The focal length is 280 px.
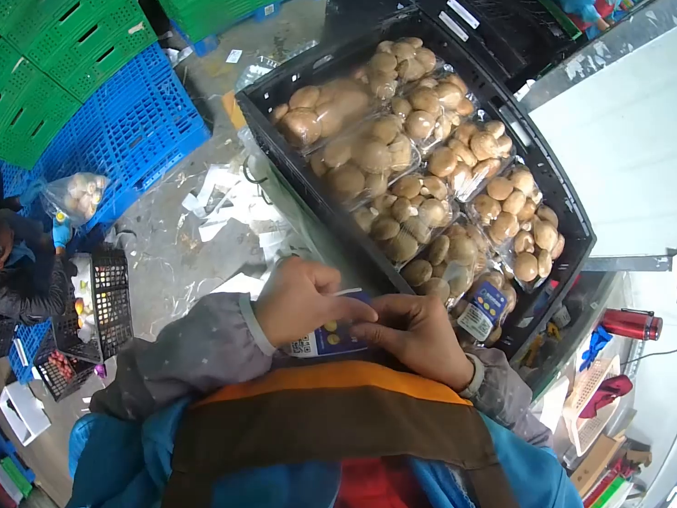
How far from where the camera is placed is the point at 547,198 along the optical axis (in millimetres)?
461

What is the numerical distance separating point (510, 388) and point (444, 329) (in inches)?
4.06

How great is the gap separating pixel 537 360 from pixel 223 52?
2.223m

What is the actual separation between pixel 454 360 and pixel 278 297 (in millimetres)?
168

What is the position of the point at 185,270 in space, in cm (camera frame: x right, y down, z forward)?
(-73.0, 8.5, 119.8)

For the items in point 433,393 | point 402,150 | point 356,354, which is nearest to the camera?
point 433,393

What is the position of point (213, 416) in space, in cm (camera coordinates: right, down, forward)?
(-9.1, 11.9, 16.5)

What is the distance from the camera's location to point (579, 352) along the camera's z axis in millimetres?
561

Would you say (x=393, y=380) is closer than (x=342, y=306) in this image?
Yes

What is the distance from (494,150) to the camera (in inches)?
15.99

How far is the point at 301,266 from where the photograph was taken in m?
0.242

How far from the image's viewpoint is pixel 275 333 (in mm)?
231

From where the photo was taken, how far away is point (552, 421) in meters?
0.517

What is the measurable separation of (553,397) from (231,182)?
1461mm

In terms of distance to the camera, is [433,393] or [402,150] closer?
[433,393]

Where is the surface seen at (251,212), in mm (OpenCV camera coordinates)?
(-397, -188, 1235)

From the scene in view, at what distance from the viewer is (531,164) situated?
0.443m

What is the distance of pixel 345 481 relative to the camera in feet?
0.448

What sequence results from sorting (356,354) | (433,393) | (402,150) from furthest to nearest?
(402,150)
(356,354)
(433,393)

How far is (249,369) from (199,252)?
1.153 meters

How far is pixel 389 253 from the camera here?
420 mm

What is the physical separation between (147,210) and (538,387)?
66.79 inches
